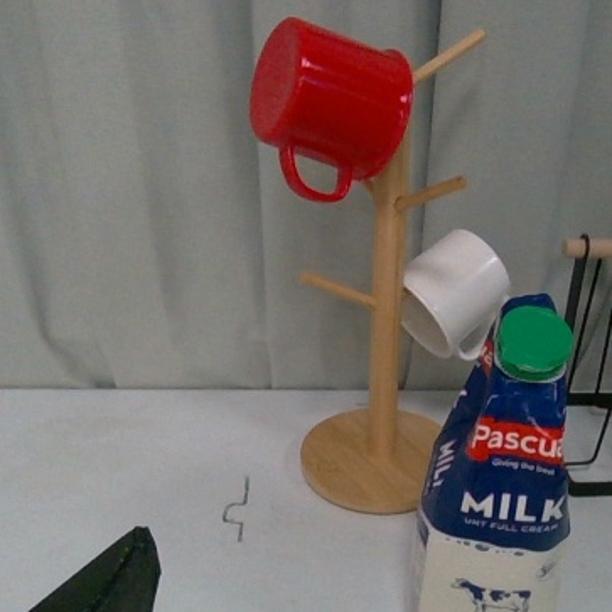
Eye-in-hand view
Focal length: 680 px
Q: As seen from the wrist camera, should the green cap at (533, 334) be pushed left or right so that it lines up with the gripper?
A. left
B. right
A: A
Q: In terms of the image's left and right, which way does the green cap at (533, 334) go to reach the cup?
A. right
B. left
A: B
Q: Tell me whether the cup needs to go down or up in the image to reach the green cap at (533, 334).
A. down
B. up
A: A
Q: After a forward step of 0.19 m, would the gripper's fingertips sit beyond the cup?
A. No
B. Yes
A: A
